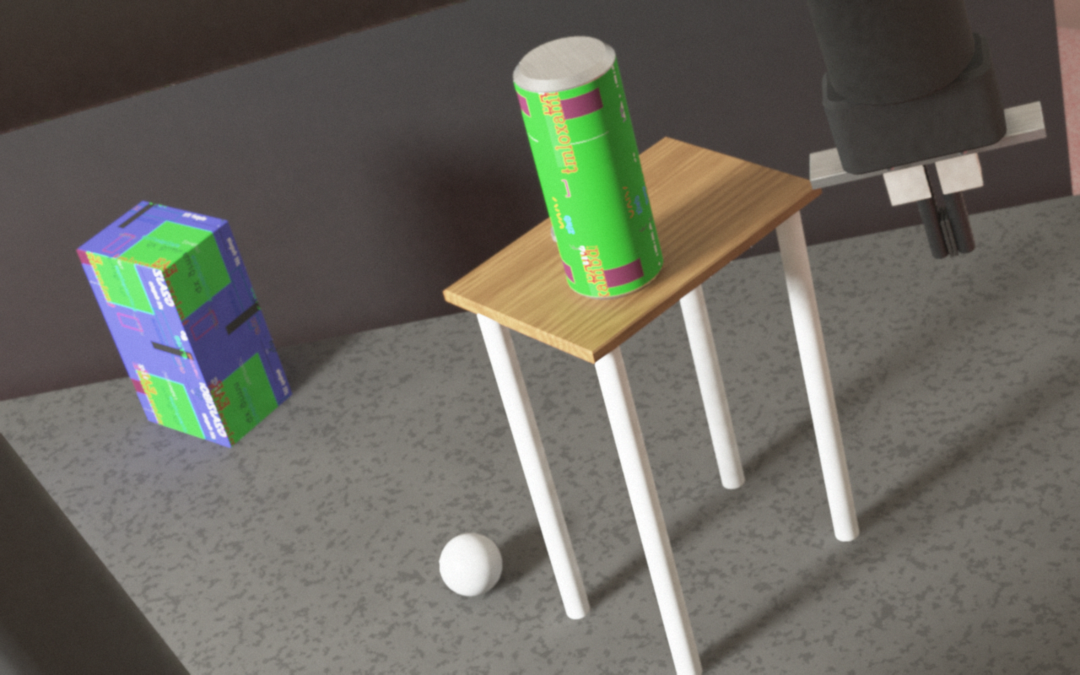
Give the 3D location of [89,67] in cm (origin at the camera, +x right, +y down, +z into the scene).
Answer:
(-15.0, -9.0, 67.1)

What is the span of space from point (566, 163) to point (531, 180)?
0.731 m

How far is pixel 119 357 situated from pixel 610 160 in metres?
0.944

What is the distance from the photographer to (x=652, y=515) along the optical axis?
1.113 metres

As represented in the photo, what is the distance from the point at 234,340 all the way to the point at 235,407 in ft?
0.169

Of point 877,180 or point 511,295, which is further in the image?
point 877,180

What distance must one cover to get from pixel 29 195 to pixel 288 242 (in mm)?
228

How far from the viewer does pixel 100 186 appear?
5.763 ft

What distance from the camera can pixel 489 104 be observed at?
170.9 centimetres

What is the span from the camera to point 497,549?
128.2cm

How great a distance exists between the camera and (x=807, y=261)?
1.141m

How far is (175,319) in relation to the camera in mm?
1432

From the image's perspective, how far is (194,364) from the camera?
4.767 ft

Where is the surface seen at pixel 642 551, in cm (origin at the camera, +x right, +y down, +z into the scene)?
(6.6, 13.7, 128.9)

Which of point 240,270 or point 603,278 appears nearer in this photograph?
point 603,278

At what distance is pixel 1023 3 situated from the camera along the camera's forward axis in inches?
65.10

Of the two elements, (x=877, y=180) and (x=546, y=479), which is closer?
(x=546, y=479)
